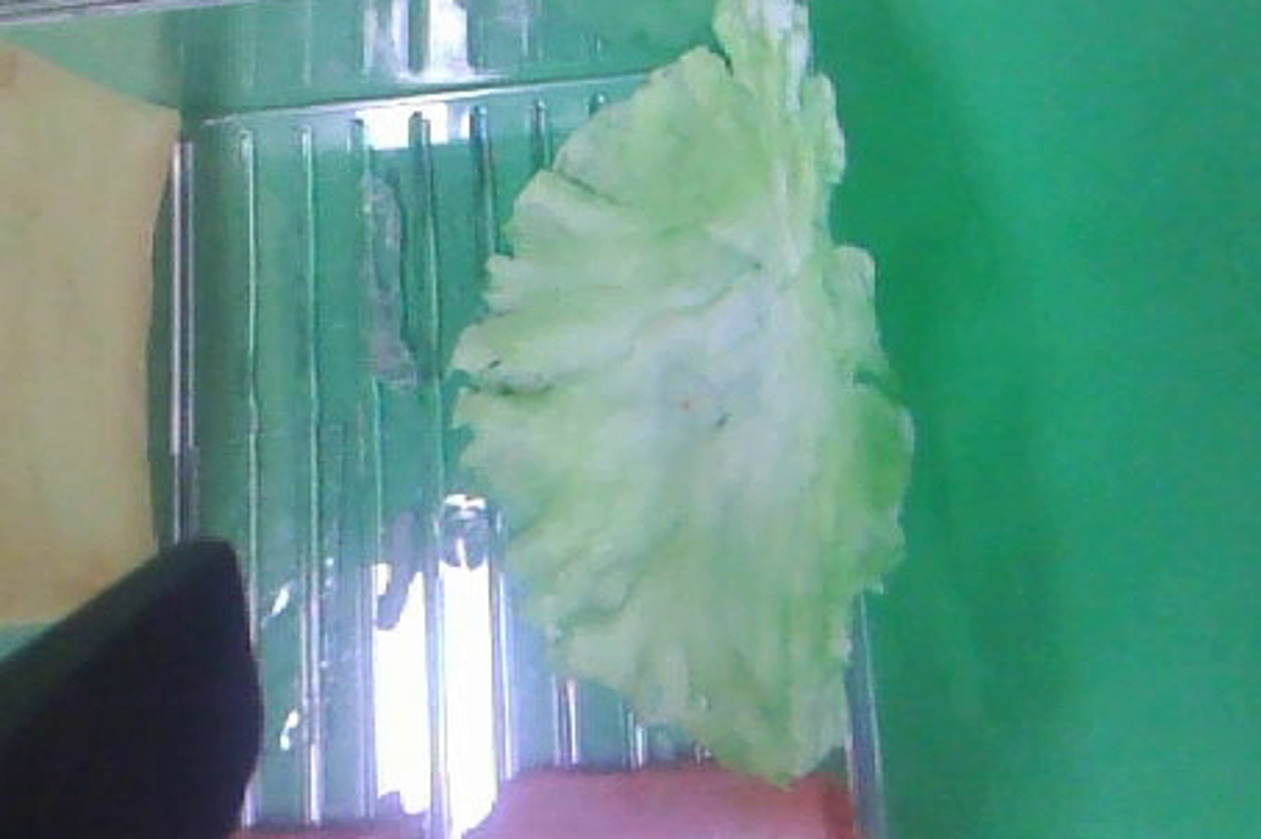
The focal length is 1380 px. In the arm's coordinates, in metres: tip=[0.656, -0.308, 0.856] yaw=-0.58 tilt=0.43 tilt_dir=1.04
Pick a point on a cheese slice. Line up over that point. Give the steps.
Cheese slice: at (18, 179)
Where the gripper would land: (755, 500)
Error right in the image: about -0.115 m
Error up in the image: about 0.050 m
Image right, in the arm's axes = (cos(yaw), sin(yaw)) = (cos(-0.58), sin(-0.58)) = (0.836, -0.548)
Image up, in the arm's axes = (-sin(yaw), cos(yaw)) = (0.548, 0.836)
Move = error right * image right + error up * image up = -0.115 * (0.836, -0.548) + 0.050 * (0.548, 0.836) = (-0.069, 0.105) m
Target = tip + move = (0.656, -0.308) + (-0.069, 0.105) = (0.587, -0.203) m
Length of the move = sqrt((-0.069)^2 + 0.105^2) = 0.126 m
Lined up before the move (within 0.02 m)? 0.126 >= 0.02, so no
